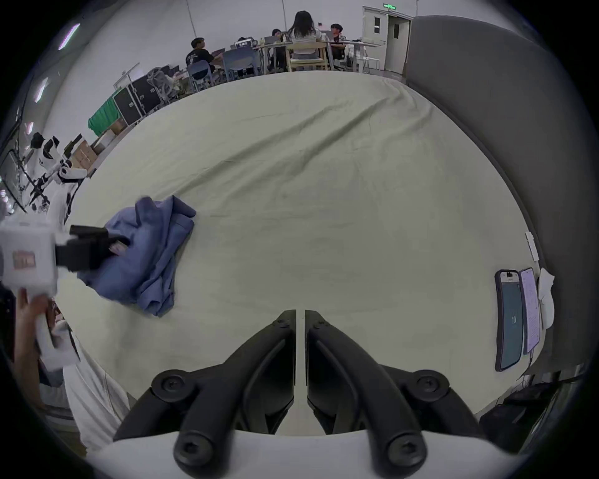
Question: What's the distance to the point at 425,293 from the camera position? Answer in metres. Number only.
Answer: 0.171

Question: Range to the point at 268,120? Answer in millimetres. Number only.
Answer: 378

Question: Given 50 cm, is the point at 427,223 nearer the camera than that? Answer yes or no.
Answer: yes

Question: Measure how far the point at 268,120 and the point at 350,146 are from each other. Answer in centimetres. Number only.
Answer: 22.7

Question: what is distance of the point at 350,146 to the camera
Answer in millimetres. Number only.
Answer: 299

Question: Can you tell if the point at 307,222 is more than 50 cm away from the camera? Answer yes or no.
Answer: no

